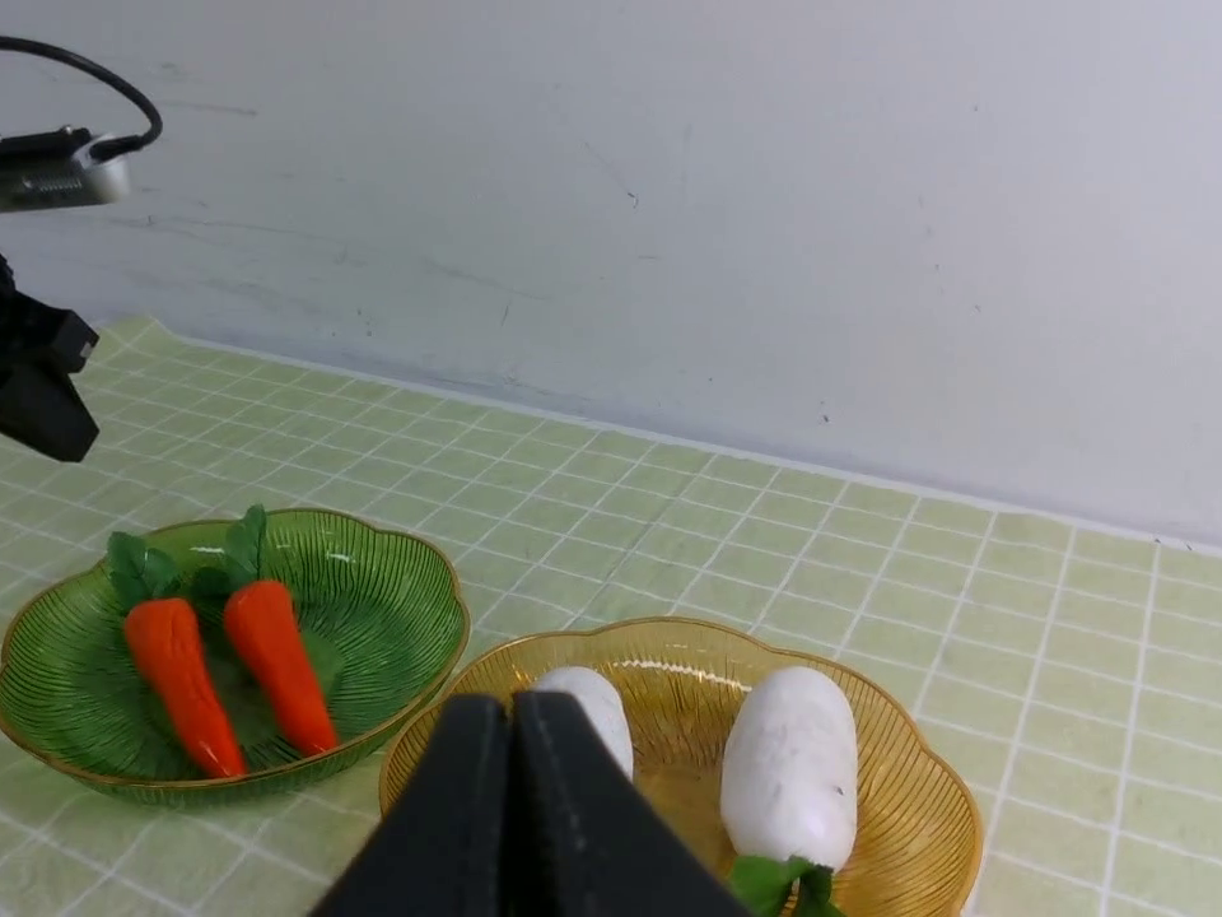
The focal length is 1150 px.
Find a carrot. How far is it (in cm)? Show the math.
Location: (259, 613)
Edge pixels: (234, 646), (297, 626)
Apparent size = √((297 − 234)² + (646 − 626)²) = 66 px
Physical size ≈ 3.5 cm
Distance = focal length × physical size ÷ apparent size = 1150 × 3.5 ÷ 66 = 61.0 cm
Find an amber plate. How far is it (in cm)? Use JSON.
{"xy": [682, 666], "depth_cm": 58.8}
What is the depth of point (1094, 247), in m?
0.685
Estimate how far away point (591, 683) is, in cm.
54.8
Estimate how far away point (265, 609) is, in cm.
64.1
